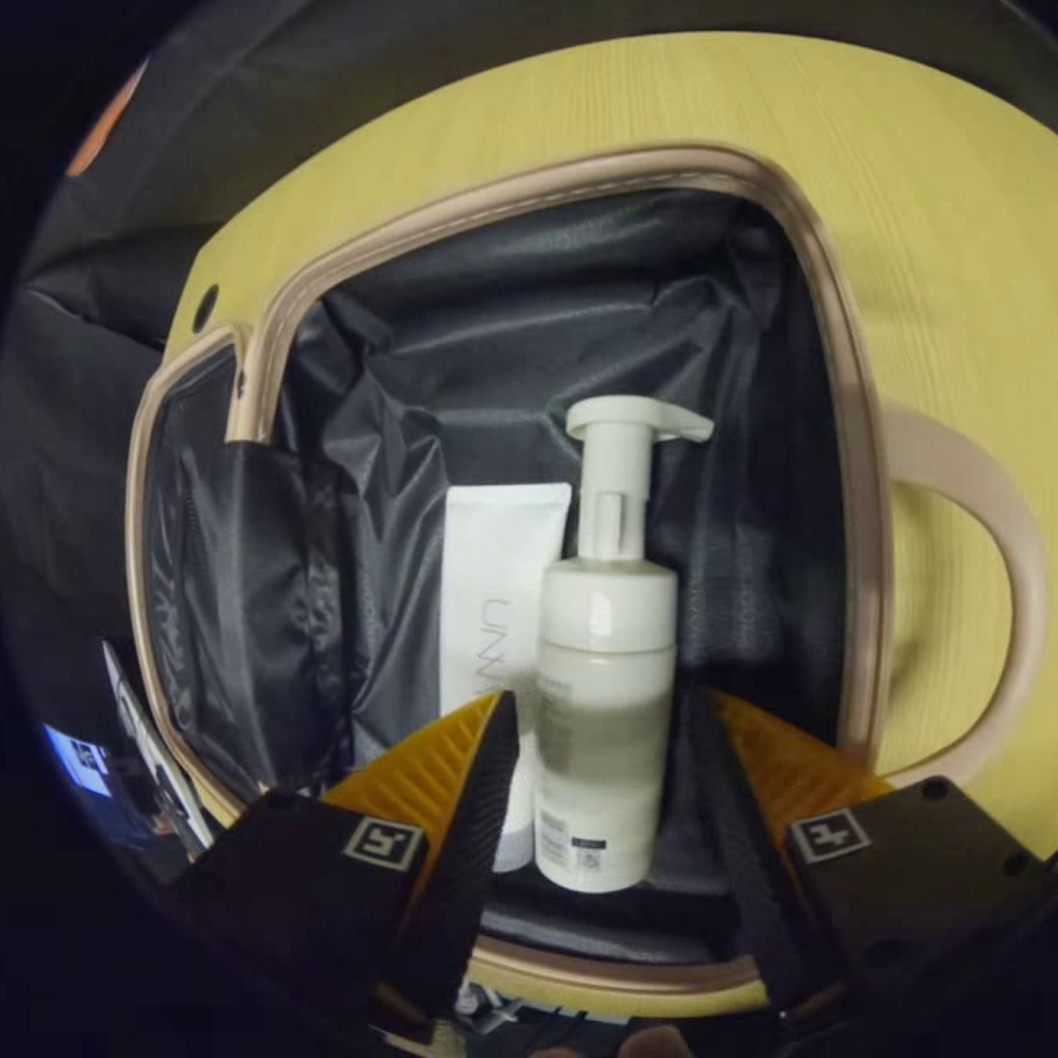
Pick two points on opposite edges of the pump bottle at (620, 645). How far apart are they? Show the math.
True size ≈ 3.7 cm
Edge pixels: (537, 635), (675, 653)
Size in pixels = sqrt((675 - 537)^2 + (653 - 635)^2) = 139 px
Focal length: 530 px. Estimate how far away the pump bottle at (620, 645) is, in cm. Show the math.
Distance from the camera = focal length * true size / size in pixels = 530 * 3.7 / 139 = 14.1 cm
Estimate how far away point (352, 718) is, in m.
0.221
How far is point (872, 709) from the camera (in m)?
0.107
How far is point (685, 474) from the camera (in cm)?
16.8
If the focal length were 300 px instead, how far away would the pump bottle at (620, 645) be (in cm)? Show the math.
Distance from the camera = focal length * true size / size in pixels = 300 * 3.7 / 139 = 8.0 cm
